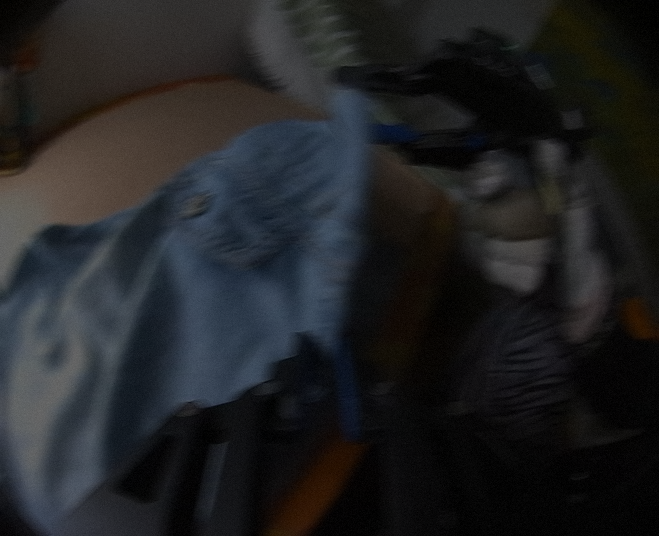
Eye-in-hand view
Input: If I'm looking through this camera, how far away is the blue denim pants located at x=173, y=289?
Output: 121 millimeters
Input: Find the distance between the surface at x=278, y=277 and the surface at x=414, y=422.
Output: 96 millimeters
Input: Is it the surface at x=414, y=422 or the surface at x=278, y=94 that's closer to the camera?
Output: the surface at x=414, y=422
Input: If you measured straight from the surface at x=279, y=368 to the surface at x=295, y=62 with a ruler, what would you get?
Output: 568 millimeters
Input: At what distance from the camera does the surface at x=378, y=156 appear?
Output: 379 millimeters
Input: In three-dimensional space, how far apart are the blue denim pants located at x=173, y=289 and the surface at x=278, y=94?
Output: 487 millimeters
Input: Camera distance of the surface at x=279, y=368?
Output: 88 millimeters
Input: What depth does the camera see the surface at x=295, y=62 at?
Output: 394 millimeters
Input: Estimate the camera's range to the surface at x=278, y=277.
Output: 130 millimeters
